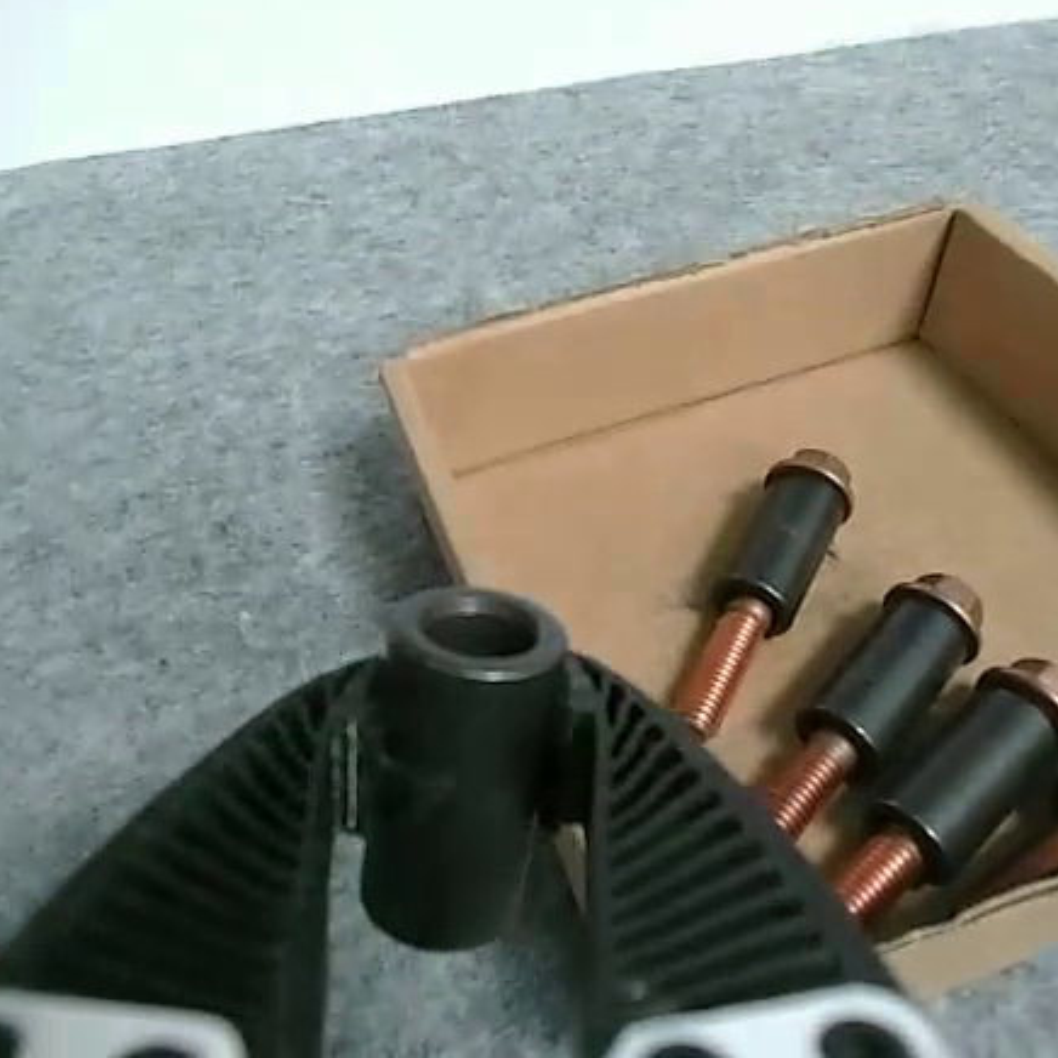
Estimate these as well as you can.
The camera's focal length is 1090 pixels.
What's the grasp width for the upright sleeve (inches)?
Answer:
approx. 1 inch
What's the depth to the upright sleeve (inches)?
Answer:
approx. 4 inches
